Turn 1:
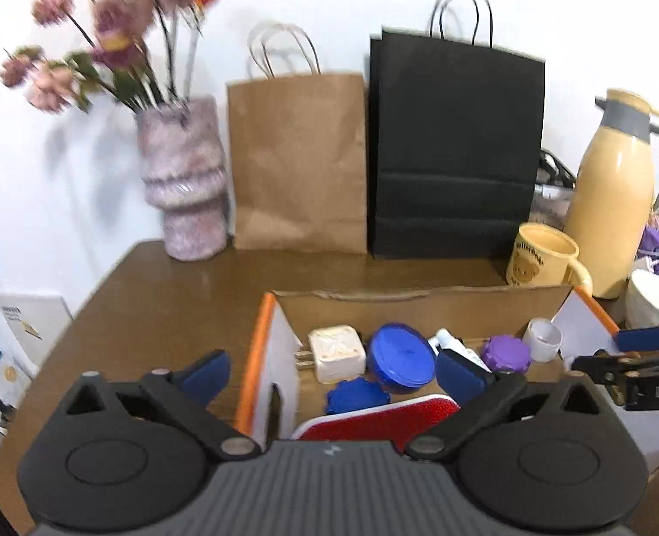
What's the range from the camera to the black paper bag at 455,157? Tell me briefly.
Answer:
Estimated at 39.8 cm.
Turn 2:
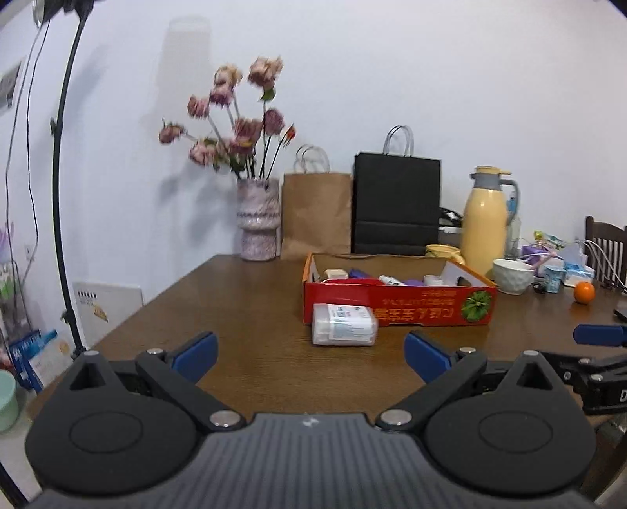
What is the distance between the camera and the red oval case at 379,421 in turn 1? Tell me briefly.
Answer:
Looks like 20.0 cm.
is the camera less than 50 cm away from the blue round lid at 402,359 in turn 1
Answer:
Yes.
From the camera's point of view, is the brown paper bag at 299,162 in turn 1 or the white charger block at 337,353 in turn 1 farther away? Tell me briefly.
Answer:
The brown paper bag.
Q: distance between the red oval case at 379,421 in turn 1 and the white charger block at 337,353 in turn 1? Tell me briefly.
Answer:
Estimated: 7.9 cm.
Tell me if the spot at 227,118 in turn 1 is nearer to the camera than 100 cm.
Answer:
Yes.
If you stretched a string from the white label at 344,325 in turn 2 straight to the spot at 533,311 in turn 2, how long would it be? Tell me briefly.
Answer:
Around 43.9 cm.
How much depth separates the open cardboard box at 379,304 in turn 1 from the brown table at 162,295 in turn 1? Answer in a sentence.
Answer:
The brown table at 162,295 in turn 1 is farther by 10.5 cm.
